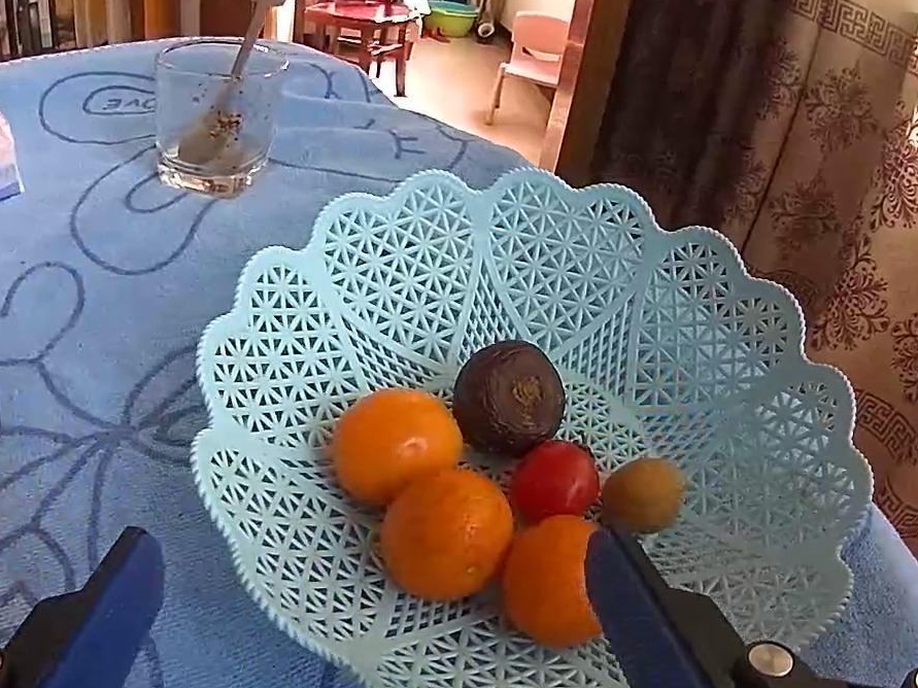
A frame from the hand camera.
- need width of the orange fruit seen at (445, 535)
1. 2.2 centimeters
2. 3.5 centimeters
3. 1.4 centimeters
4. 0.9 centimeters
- 2
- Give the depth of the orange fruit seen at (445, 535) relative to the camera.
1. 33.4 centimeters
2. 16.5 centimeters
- 2
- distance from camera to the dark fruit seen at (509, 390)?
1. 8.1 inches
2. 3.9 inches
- 1
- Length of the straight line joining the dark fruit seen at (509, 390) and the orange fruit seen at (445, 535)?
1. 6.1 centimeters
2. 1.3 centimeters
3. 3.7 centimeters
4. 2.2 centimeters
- 1
